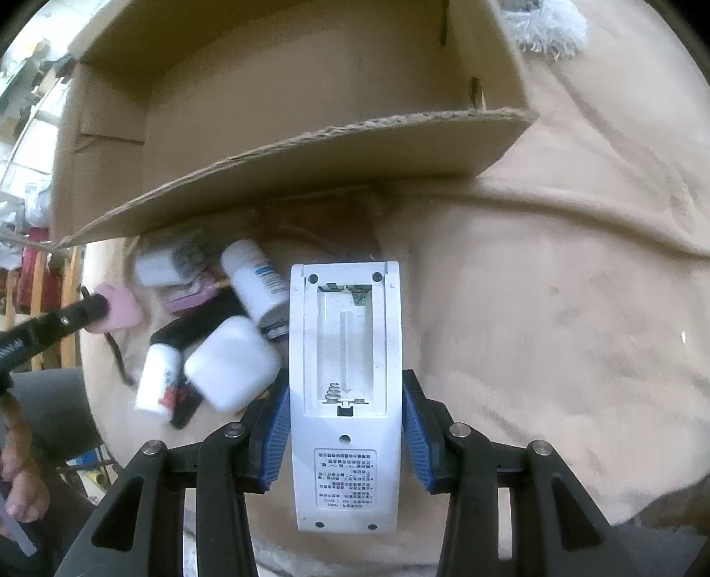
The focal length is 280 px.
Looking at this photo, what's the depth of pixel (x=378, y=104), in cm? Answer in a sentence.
The distance between the camera and pixel (x=378, y=104) comes out to 15 centimeters.
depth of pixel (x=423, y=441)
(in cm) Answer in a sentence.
The camera depth at pixel (x=423, y=441) is 7 centimeters.
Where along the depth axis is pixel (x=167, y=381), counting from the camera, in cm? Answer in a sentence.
Relative to the camera, pixel (x=167, y=381) sits at a depth of 14 centimeters.
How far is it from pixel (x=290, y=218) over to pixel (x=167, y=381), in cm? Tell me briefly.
Straight-line distance, pixel (x=290, y=218) to pixel (x=167, y=381): 13 centimeters.
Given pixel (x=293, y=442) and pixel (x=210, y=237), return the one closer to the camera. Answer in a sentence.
When pixel (x=293, y=442) and pixel (x=210, y=237) are compared by distance to the camera, the closer is pixel (x=293, y=442).
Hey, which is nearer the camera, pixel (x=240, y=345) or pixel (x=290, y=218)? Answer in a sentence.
Of pixel (x=240, y=345) and pixel (x=290, y=218), nearest the camera position is pixel (x=240, y=345).
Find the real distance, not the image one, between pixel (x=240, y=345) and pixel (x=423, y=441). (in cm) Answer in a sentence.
A string stretched from pixel (x=240, y=345) to pixel (x=423, y=441) would measure 10 centimeters.
